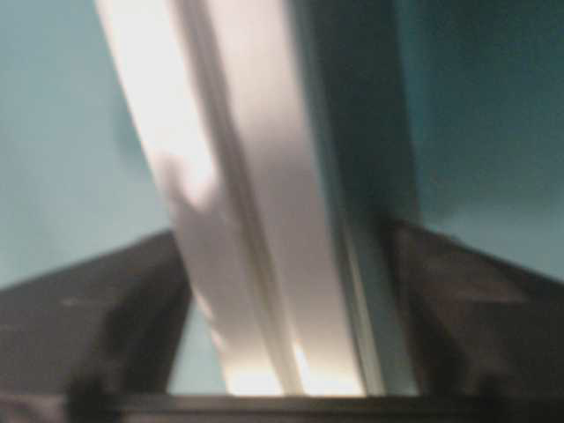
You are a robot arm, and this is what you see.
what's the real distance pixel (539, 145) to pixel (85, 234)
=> 126 mm.
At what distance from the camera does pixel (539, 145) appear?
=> 145 mm.
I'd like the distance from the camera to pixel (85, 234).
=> 166 mm.
